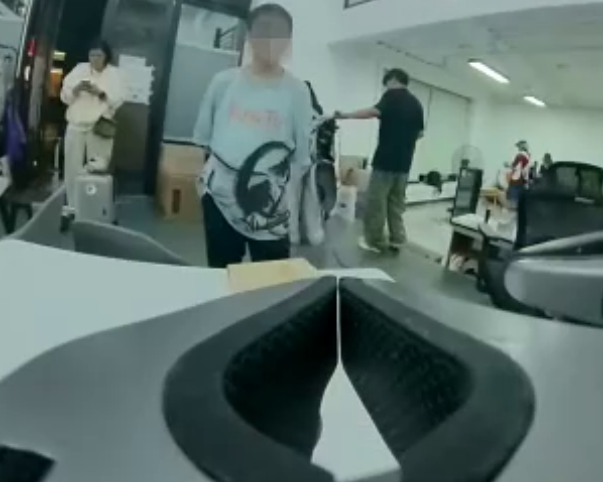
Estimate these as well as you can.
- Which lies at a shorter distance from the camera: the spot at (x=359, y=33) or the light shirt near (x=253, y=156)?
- The light shirt near (x=253, y=156).
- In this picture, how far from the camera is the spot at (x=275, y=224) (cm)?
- It's roughly 121.6 cm from the lens.
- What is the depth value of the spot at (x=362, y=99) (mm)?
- I'd estimate 4139 mm.
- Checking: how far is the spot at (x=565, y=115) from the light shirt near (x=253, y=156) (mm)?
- The distance is about 5371 mm.
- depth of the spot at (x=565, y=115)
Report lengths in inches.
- About 143.3 in from the camera.
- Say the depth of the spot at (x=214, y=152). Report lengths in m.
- Roughly 1.135 m from the viewpoint.
